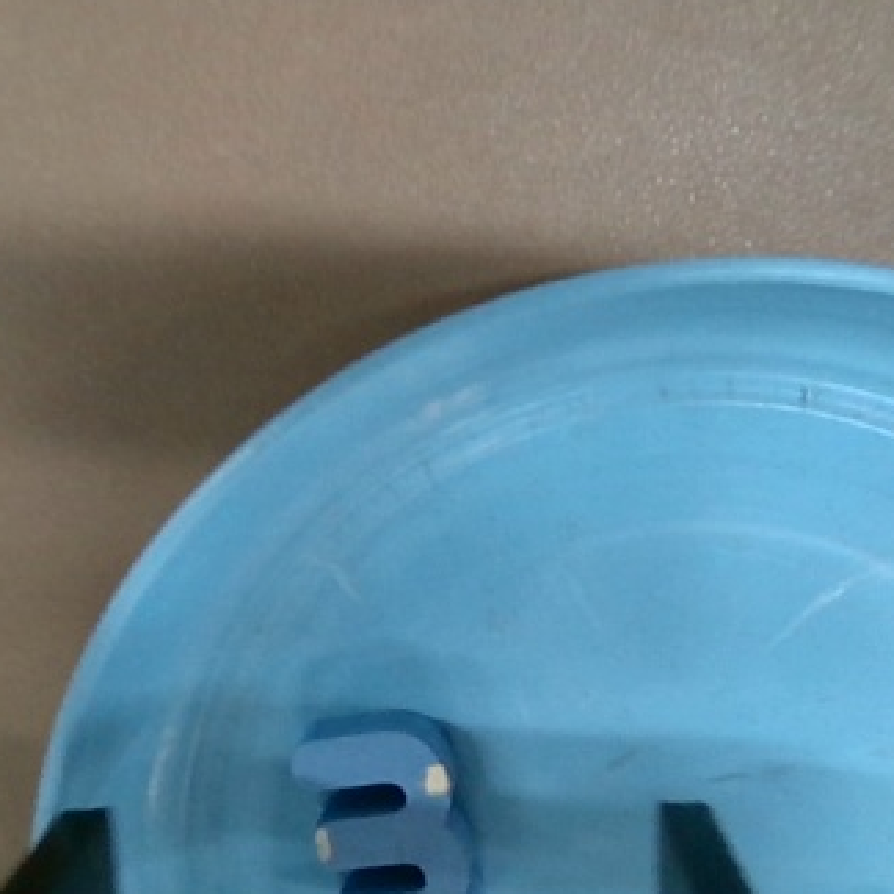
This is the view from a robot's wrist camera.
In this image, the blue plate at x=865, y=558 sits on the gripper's right.
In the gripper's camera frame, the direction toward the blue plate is up.
